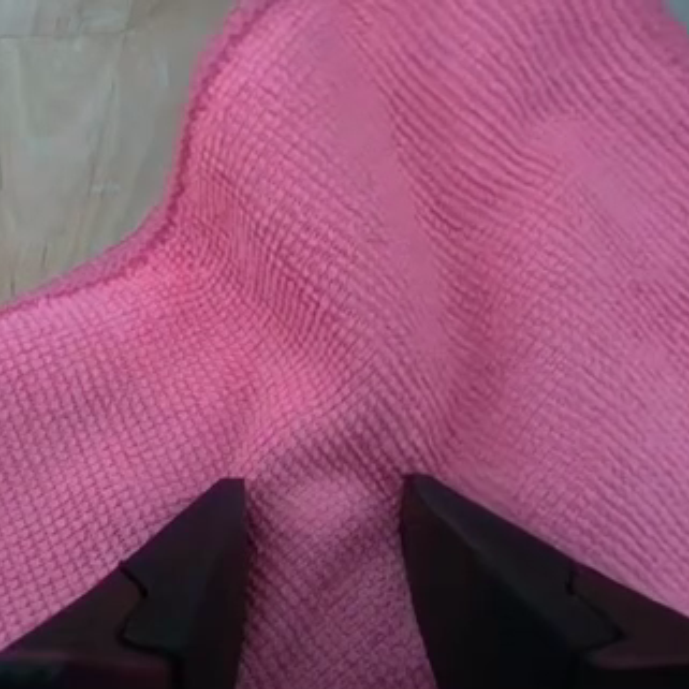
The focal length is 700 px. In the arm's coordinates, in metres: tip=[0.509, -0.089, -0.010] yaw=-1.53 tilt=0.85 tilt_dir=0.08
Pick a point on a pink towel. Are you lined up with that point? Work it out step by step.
Pink towel: pixel (320, 499)
Going straight down, the gripper lands at: (327, 512)
Gap right in the image: about -0.001 m
Gap up in the image: about 0.001 m
Image right, in the arm's axes = (cos(yaw), sin(yaw)) = (cos(-1.53), sin(-1.53)) = (0.041, -0.999)
Image up, in the arm's axes = (-sin(yaw), cos(yaw)) = (0.999, 0.041)
Move = gap right * image right + gap up * image up = -0.001 * (0.041, -0.999) + 0.001 * (0.999, 0.041) = (0.001, 0.001) m
Goal = tip + move = (0.509, -0.089) + (0.001, 0.001) = (0.510, -0.088) m
Distance to move = sqrt(0.001^2 + 0.001^2) = 0.001 m
Lined up (within 0.02 m)? 0.001 < 0.02, so yes
